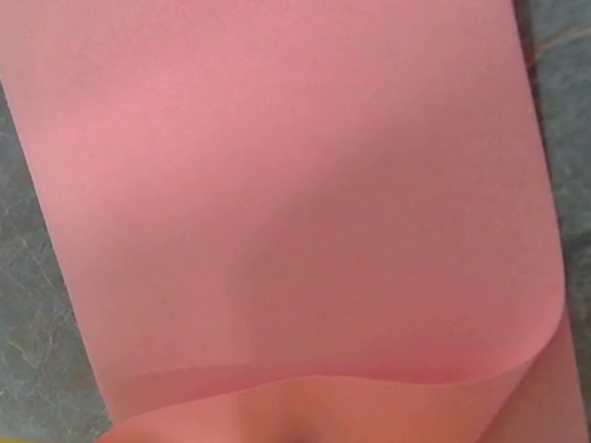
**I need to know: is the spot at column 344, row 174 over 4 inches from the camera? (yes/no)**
No

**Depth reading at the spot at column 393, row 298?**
Looks like 2.9 inches.

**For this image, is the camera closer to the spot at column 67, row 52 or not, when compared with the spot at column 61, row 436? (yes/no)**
Yes

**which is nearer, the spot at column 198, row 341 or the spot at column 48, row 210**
the spot at column 198, row 341

